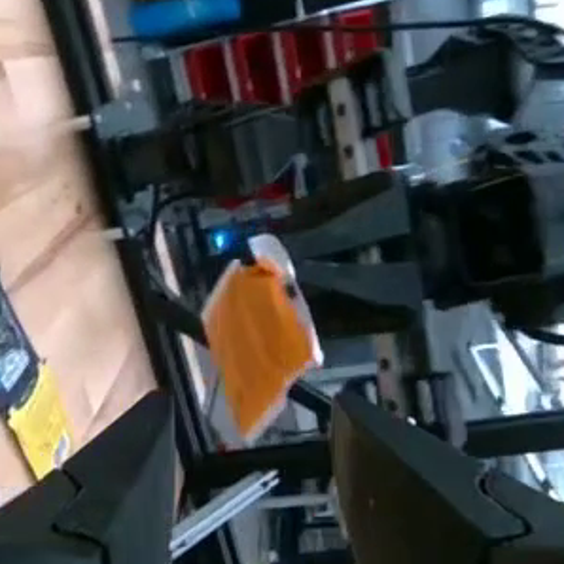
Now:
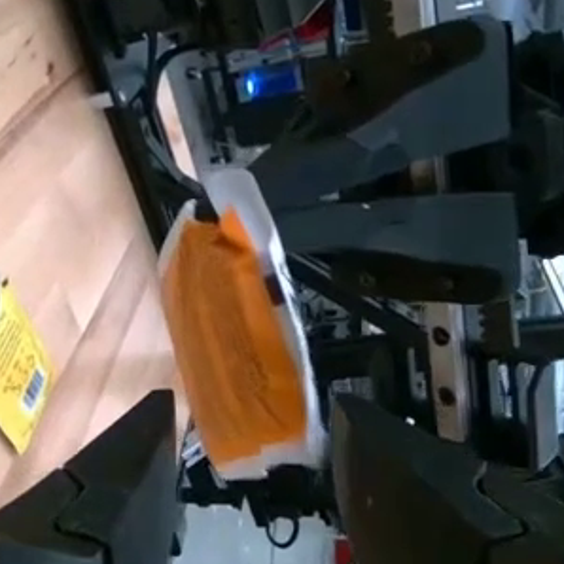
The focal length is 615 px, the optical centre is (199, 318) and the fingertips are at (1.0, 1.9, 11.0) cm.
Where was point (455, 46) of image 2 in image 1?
[376, 184]
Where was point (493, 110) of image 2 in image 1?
[400, 218]
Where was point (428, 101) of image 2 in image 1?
[363, 212]
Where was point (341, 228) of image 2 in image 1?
[322, 276]
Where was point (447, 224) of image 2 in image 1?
[381, 280]
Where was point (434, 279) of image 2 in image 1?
[375, 316]
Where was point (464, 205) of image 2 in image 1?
[389, 269]
